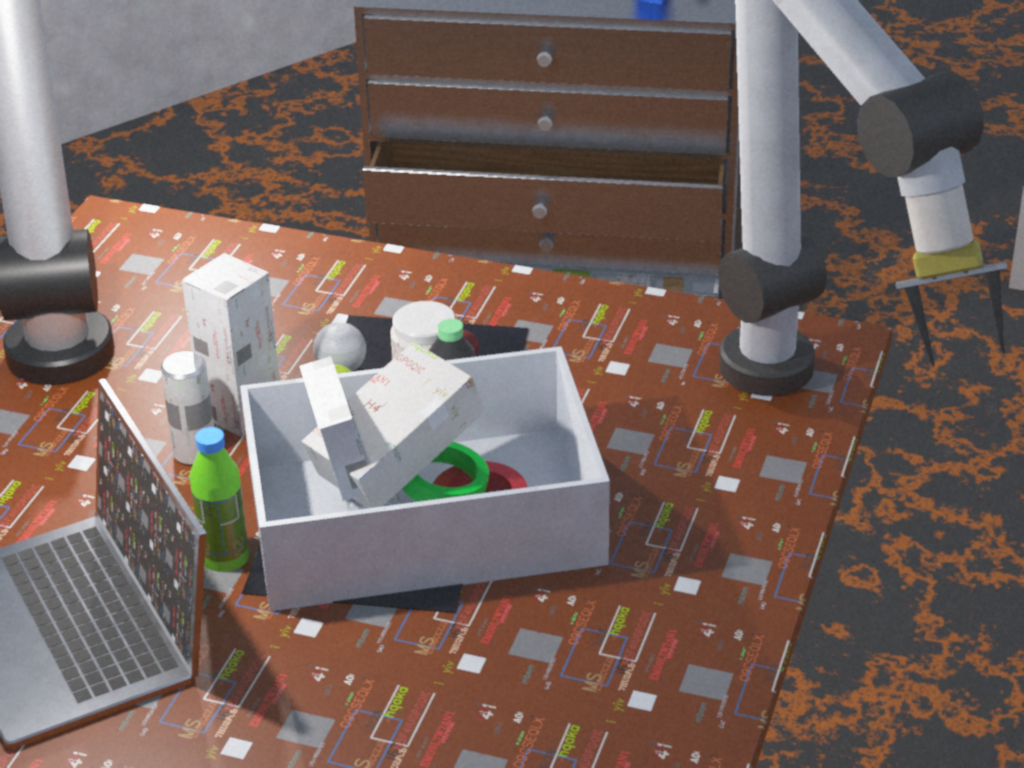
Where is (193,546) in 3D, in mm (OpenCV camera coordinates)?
(-322, 164, 2094)

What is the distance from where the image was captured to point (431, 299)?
9.054ft

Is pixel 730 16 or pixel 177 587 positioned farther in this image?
pixel 730 16

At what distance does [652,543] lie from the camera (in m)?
2.35

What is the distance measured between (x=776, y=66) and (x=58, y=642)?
1023 mm

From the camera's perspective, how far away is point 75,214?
2954 millimetres

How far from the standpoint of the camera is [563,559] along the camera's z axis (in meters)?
2.30

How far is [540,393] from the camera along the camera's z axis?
8.143ft

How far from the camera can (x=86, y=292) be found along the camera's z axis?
256.0 cm

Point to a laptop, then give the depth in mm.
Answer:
[102,596], 2273 mm

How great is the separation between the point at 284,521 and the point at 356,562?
99 mm

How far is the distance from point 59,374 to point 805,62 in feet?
9.96

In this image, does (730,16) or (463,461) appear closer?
(463,461)

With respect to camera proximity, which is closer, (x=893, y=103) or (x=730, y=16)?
(x=893, y=103)

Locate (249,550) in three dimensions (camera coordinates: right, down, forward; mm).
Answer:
(-298, 189, 2351)

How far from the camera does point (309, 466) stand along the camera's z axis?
246.9 centimetres

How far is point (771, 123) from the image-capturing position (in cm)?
239.3

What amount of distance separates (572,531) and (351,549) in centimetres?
24.5
